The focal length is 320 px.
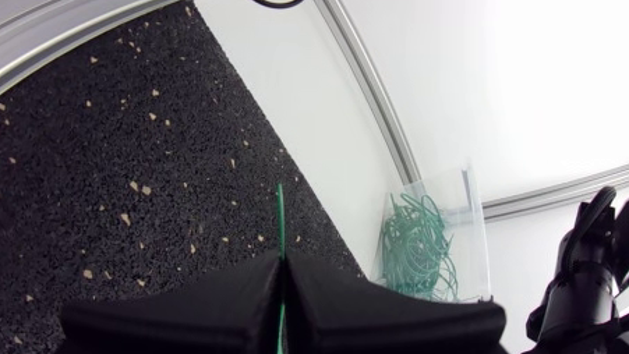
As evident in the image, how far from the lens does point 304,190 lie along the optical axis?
32.1 cm

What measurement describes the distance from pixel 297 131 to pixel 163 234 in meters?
0.22

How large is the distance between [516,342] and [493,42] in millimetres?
595

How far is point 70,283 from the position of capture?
4.52 inches

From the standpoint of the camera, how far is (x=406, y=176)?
2.391ft

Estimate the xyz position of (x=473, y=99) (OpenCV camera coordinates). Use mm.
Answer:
(342, -162, 603)

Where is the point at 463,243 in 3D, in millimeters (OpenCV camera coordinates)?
(209, 92, 401)

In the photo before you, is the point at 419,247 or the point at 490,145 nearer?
the point at 419,247

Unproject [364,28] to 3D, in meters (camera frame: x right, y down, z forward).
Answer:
(0.104, -0.294, 0.578)

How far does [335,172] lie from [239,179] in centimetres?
20.5

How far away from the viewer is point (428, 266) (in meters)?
0.41

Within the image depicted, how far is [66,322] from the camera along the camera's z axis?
0.107ft

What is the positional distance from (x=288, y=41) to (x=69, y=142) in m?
0.33

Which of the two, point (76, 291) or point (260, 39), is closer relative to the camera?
point (76, 291)

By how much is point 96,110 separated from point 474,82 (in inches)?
25.59

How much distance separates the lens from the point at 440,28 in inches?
21.06

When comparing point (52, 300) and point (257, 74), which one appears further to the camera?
point (257, 74)

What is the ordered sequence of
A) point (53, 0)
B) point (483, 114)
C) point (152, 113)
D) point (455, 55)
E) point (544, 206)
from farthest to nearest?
point (544, 206) → point (483, 114) → point (455, 55) → point (152, 113) → point (53, 0)

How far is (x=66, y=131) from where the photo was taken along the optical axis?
5.03 inches

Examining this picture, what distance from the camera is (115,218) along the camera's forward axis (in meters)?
0.15

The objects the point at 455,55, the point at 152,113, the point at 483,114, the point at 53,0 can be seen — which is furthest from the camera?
the point at 483,114

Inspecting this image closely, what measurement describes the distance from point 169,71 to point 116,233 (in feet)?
0.39

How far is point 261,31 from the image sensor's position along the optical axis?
1.116 feet
